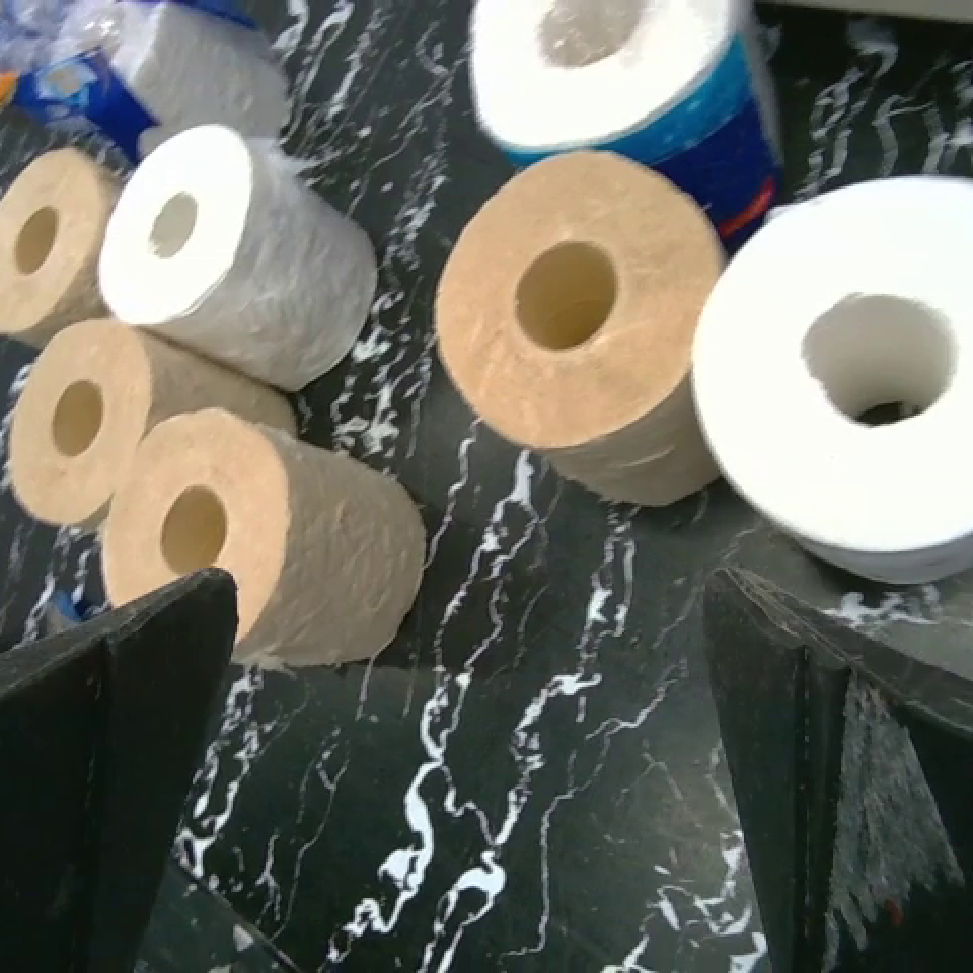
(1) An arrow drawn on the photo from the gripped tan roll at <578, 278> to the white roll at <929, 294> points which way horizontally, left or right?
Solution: right
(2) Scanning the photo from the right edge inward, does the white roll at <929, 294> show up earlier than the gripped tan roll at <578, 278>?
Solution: yes
